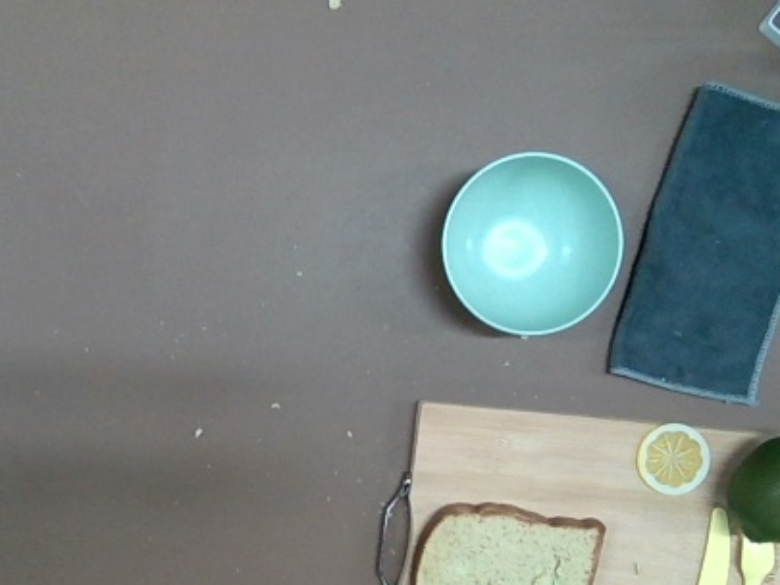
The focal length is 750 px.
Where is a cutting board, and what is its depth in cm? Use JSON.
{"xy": [551, 464], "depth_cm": 59.9}
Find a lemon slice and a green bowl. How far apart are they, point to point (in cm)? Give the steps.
Lemon slice: pixel (675, 458), depth ~ 59.6 cm
Green bowl: pixel (534, 224), depth ~ 57.9 cm
Offset in the image plane ~ 22.1 cm
Depth offset = 59.6 - 57.9 = 1.7 cm
Total distance = sqrt(offset in the image plane**2 + depth offset**2) = sqrt(22.1**2 + 1.7**2) = 22.2 cm
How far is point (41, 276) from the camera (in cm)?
59.6
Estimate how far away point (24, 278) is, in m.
0.60
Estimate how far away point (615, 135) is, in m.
0.59
